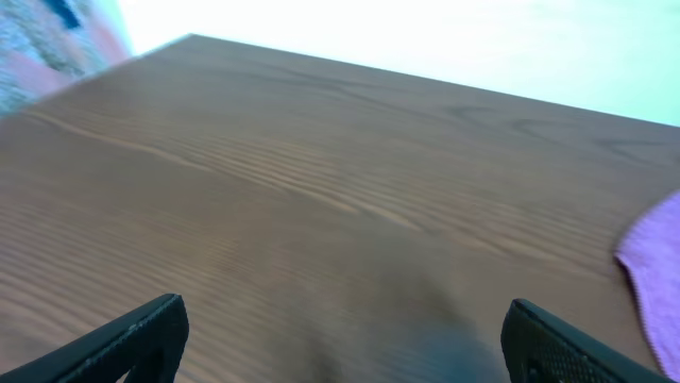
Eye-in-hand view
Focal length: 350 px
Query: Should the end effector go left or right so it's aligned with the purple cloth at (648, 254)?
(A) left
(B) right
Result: B
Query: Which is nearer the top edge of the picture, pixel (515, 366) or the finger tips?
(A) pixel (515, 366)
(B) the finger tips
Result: B
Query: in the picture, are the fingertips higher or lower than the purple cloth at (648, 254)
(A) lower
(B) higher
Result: A
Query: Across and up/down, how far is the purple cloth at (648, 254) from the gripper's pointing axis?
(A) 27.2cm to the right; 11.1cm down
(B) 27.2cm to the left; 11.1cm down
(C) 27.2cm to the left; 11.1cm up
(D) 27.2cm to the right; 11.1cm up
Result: A
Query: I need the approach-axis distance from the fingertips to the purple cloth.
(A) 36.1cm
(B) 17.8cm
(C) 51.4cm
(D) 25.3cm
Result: B
